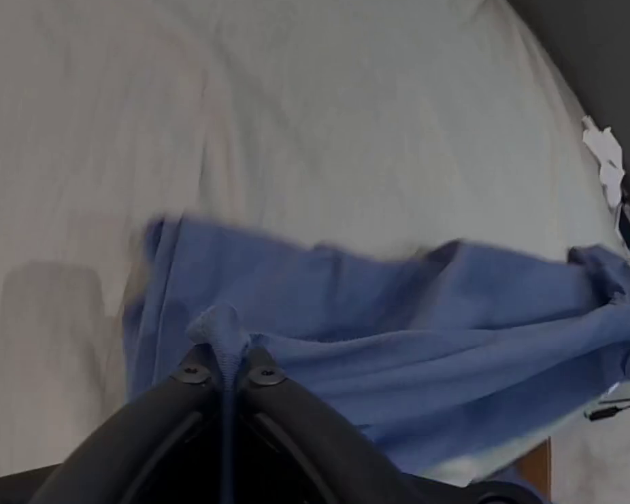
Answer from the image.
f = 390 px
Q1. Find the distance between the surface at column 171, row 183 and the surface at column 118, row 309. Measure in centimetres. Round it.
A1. 8 centimetres

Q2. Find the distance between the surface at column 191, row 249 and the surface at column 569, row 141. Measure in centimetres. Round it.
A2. 78 centimetres

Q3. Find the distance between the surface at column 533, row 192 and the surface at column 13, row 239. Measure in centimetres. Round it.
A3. 56 centimetres

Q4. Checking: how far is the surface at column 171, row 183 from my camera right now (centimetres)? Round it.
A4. 22 centimetres

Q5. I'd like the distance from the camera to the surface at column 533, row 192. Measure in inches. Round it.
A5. 19 inches

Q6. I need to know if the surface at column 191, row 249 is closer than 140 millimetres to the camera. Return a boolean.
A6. False

